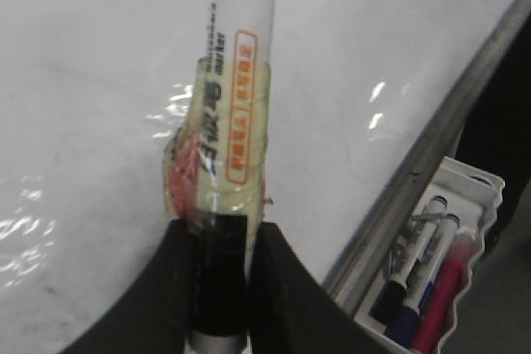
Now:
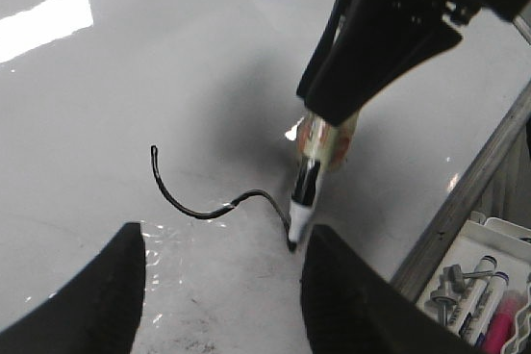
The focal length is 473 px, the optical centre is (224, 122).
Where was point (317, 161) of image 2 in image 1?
moved
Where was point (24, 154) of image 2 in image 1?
out of view
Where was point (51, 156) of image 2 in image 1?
out of view
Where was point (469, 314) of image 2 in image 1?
[417, 260]
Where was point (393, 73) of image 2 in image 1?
moved
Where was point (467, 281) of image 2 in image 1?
[414, 223]
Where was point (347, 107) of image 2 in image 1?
moved
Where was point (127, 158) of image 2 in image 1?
out of view
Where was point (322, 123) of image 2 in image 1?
moved
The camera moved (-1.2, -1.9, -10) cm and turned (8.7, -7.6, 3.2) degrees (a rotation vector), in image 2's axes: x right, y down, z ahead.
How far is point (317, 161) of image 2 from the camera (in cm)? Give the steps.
Same point in image 1: it moved, so can't triangulate
Estimated depth: about 26.7 cm
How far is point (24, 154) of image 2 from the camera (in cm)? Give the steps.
Same point in image 1: out of view, so can't triangulate
Estimated depth: about 22.9 cm
